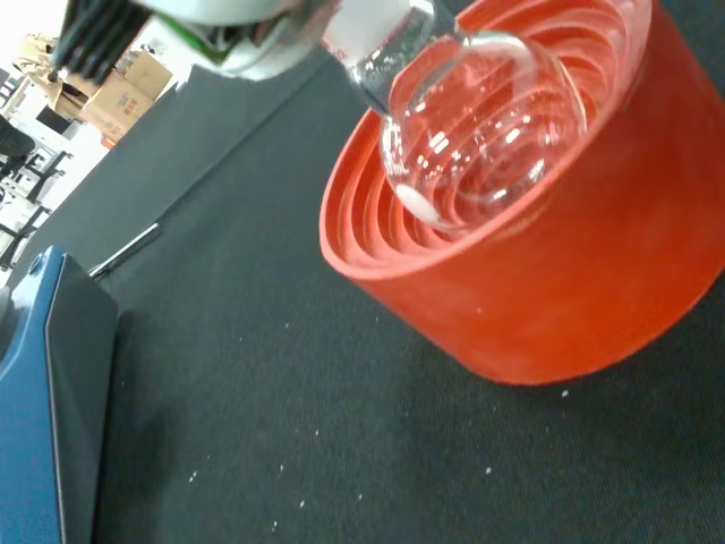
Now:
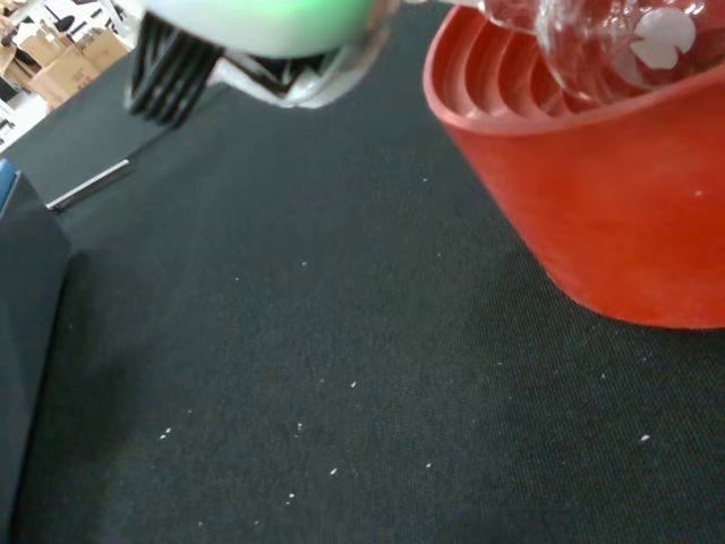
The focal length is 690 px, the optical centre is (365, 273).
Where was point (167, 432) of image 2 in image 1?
[194, 475]
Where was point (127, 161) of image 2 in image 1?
[156, 224]
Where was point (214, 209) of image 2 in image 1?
[224, 272]
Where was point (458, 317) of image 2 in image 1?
[386, 374]
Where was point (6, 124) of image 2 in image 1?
[64, 155]
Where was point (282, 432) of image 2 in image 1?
[270, 473]
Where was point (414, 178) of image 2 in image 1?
hidden
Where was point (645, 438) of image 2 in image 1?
[488, 470]
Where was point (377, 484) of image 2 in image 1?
[329, 513]
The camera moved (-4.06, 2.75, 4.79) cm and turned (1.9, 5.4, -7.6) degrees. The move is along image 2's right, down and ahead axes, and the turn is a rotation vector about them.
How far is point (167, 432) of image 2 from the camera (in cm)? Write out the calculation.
In image 1: (194, 475)
Lens distortion: small
Corrected for the turn = (194, 475) rotated by (-1.9, -5.4, 7.6) degrees = (93, 477)
Parallax in x = 93 - 167 = -74 px
Pixels from centre = 93 - 365 = -272 px
Depth = (focal length * move right - pixels from centre * move ahead) / parallax = (690 * (-4.06) - (-272) * 4.79) / (-74) = (-2801.4 - (-1302.88)) / (-74) = -1498.52 / (-74) = 20.3 cm
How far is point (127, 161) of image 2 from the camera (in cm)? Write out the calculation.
In image 1: (156, 224)
Lens distortion: small
Corrected for the turn = (156, 224) rotated by (-1.9, -5.4, 7.6) degrees = (91, 213)
Parallax in y = 213 - 161 = 52 px
Pixels from centre = 213 - 273 = -60 px
Depth = (focal length * move down - pixels from centre * move ahead) / parallax = (690 * 2.75 - (-60) * 4.79) / 52 = (1897.5 - (-287.4)) / 52 = 2184.9 / 52 = 42.0 cm
